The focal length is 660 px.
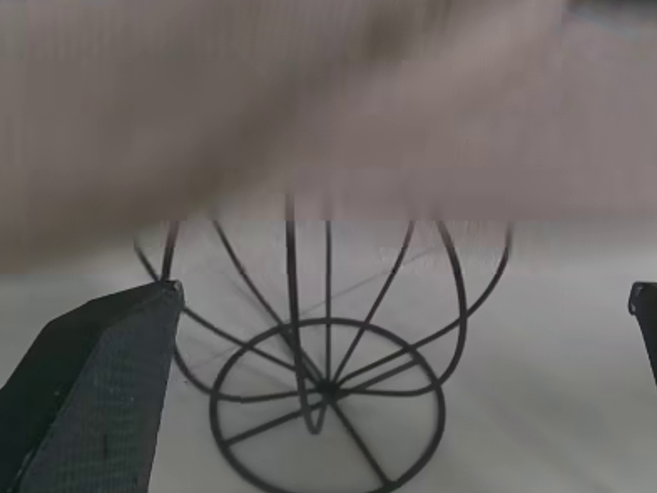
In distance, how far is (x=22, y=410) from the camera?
66 millimetres

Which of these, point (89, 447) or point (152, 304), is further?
point (152, 304)

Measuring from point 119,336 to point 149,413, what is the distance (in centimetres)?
1.4

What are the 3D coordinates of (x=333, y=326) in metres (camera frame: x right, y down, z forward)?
(0.003, 0.049, 0.404)

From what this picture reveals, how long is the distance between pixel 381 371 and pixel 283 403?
2.29 inches

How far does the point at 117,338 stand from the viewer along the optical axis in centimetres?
8.0

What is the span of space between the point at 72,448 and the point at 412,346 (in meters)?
0.331

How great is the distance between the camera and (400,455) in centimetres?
33.2

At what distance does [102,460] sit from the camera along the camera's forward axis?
7.2cm

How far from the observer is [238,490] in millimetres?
321

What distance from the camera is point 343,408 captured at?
14.07 inches

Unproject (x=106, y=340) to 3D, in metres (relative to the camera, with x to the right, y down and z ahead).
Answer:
(-0.026, 0.011, 0.076)

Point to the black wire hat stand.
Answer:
(326,350)

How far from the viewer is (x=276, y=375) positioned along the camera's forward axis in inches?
14.92

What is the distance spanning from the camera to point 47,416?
0.210ft
